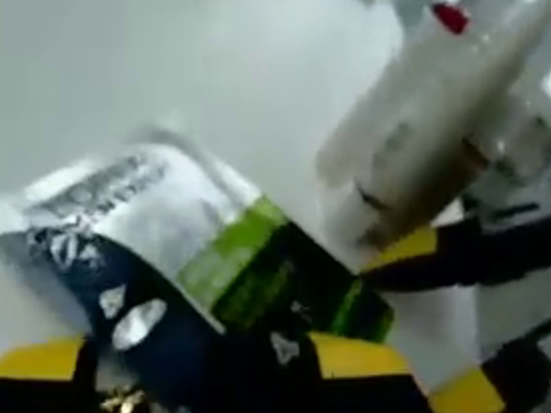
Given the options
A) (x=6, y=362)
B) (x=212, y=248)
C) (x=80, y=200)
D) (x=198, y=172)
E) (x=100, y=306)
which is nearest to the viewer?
(x=6, y=362)

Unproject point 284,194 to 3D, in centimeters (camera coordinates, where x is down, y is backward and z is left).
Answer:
(-0.7, -23.6, -0.5)

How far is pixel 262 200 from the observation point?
0.215m

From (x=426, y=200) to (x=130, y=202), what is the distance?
150 millimetres

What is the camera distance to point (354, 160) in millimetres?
242

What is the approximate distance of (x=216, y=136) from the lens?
234 mm

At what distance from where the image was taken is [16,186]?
14.1cm

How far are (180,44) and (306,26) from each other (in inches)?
10.12

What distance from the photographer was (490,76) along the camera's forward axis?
0.159 m

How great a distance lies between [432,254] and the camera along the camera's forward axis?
19.3 cm

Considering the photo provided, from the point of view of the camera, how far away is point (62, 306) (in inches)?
4.92

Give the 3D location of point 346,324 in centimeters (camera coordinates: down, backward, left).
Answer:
(5.5, -19.2, -3.5)

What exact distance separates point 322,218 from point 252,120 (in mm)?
79

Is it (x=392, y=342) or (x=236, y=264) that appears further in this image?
(x=392, y=342)

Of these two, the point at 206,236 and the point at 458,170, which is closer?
the point at 206,236

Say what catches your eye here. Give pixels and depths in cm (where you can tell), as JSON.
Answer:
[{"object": "tall white tube", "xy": [440, 100], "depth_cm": 17.7}, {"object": "green band", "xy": [244, 242]}]

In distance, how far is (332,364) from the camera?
0.100 m

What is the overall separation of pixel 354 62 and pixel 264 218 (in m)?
0.354
